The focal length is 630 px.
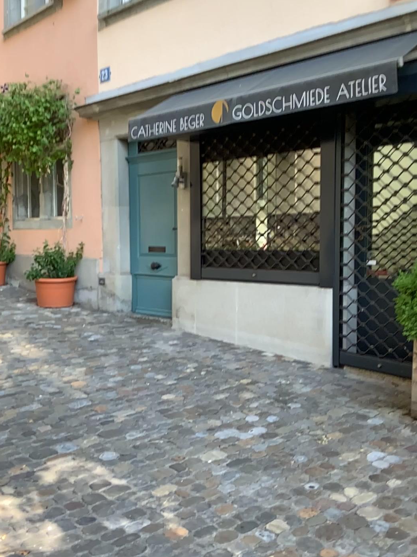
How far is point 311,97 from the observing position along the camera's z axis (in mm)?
4474

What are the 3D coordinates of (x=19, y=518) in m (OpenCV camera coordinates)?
(-0.79, 1.00, 2.64)

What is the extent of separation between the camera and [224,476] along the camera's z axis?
309cm

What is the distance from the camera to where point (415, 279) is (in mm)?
3867

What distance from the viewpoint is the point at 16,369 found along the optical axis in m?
4.89

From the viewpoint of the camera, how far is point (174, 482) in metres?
3.00

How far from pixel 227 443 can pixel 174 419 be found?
485 mm

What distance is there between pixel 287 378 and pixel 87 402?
5.21 ft

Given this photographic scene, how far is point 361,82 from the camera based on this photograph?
4116 mm

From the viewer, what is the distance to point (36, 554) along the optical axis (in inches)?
93.5

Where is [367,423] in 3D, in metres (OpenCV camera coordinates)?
(0.97, 0.88, 3.90)

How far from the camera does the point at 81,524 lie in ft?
8.51

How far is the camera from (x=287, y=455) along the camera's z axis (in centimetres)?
337

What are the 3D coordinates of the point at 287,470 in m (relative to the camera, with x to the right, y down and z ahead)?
(0.39, 0.96, 3.18)
